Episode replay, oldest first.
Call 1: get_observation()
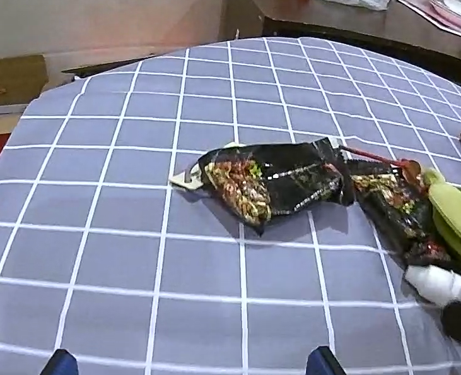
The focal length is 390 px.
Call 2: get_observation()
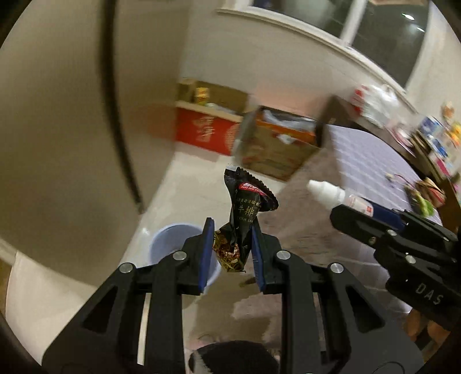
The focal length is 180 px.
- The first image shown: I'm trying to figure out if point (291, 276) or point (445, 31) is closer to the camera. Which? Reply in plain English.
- point (291, 276)
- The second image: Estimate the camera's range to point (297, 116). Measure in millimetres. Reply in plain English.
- The camera is 953 mm from point (297, 116).
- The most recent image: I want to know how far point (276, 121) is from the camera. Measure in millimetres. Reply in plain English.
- It's 958 mm away.
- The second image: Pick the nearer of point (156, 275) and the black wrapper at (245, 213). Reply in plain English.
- I'd say point (156, 275).
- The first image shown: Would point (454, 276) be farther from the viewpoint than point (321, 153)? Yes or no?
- no
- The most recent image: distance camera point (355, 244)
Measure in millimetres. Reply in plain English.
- That's 162 mm.
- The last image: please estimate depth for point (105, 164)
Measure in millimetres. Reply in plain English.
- The depth is 419 mm.
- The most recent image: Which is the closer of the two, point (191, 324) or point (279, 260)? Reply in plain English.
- Point (279, 260) is the nearer one.
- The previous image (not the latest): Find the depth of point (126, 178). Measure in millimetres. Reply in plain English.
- 208 mm.
